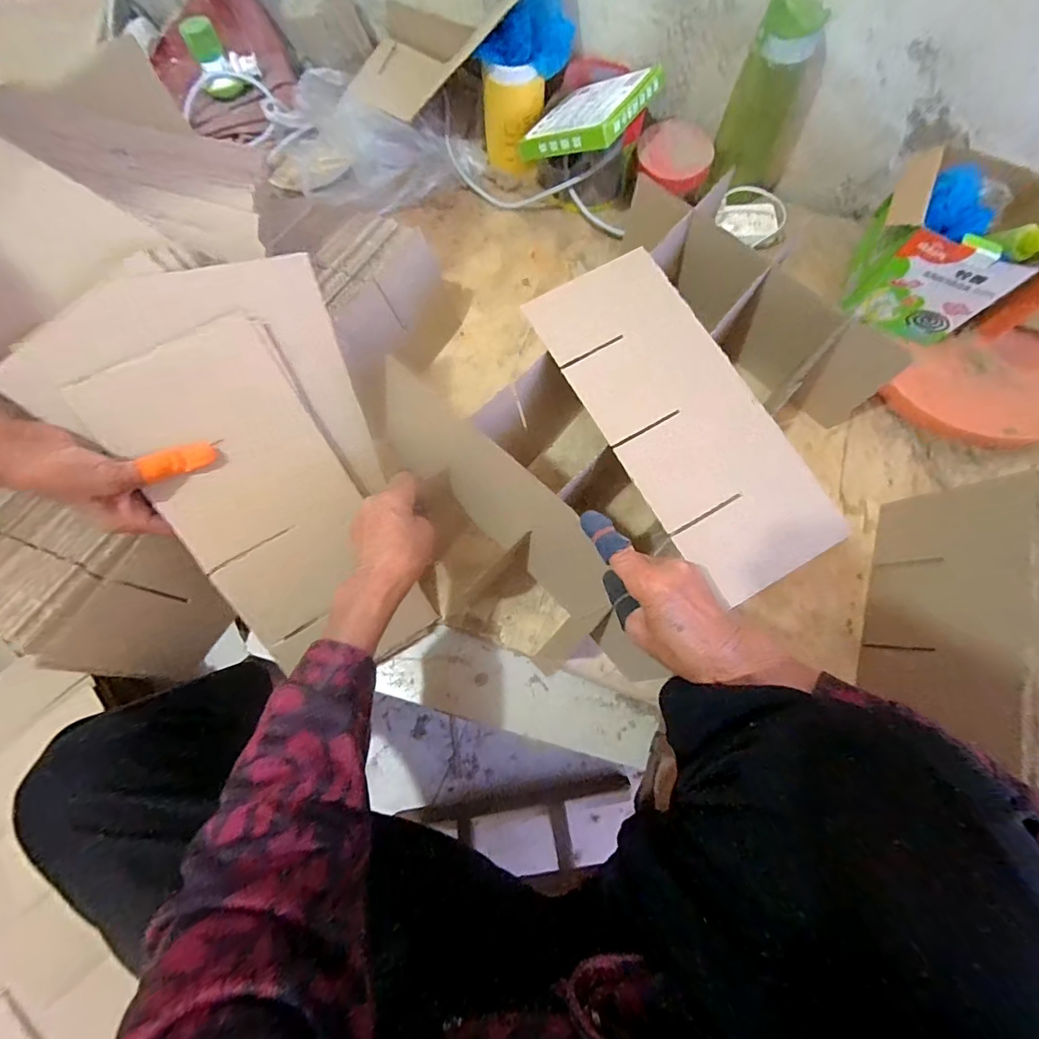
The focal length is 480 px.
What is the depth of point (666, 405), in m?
0.466
